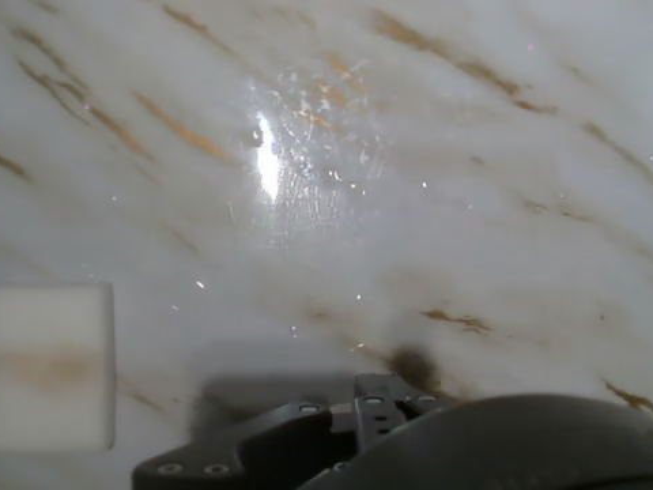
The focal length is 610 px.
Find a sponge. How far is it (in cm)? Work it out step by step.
Position in the image: (51, 321)
Edges: (49, 288), (51, 451)
Apparent size = √((51 - 49)² + (451 - 288)²) = 163 px
Real size ≈ 9.4 cm
Distance = focal length · real size / apparent size = 610 · 9.4 / 163 = 35.2 cm
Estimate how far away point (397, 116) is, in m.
0.394
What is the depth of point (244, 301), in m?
0.389
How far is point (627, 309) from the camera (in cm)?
39.8
